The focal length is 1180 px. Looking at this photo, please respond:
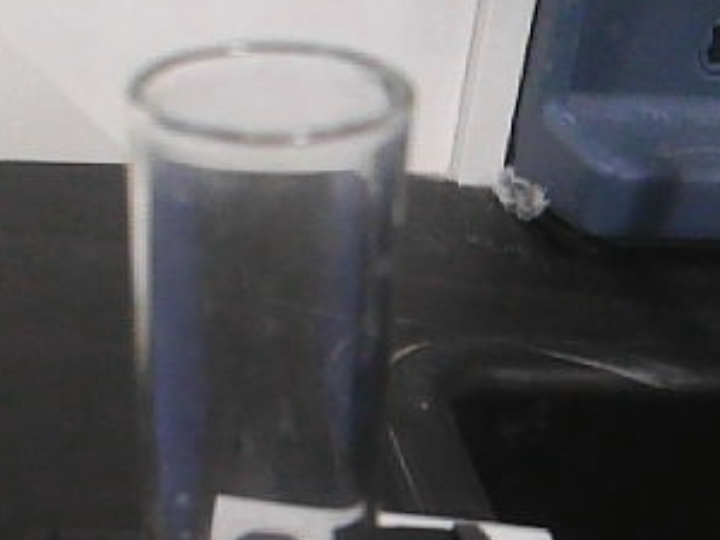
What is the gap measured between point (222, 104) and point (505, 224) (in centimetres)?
51.4

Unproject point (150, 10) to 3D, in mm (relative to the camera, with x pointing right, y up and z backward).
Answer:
(-103, 128, -585)

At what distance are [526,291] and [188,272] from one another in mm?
455

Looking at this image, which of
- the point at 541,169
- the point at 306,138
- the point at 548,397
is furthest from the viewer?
the point at 541,169

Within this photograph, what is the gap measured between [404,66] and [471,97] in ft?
0.13

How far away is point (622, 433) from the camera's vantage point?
480mm

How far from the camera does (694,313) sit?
1.732 ft

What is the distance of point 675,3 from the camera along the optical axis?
0.60m

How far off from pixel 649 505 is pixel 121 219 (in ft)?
0.87

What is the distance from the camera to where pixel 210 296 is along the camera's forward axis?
0.08 meters

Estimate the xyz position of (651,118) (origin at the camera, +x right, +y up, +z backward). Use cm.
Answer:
(14.1, 7.4, -60.4)

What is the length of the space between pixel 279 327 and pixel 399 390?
0.36 meters

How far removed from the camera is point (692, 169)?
1.807ft

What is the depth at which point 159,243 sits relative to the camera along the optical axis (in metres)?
0.08

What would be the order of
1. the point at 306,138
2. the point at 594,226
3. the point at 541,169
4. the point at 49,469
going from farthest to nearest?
the point at 541,169
the point at 594,226
the point at 49,469
the point at 306,138

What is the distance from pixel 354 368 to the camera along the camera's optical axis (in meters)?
0.09

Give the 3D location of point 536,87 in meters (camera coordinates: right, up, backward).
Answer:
(0.087, 0.090, -0.605)

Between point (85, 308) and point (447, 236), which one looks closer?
point (85, 308)

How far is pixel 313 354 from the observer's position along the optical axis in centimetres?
8.7

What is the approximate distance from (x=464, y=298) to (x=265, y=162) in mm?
440

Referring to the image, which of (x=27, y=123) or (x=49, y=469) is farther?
(x=27, y=123)

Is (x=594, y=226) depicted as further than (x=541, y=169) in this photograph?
No

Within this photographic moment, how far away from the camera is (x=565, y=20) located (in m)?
0.59
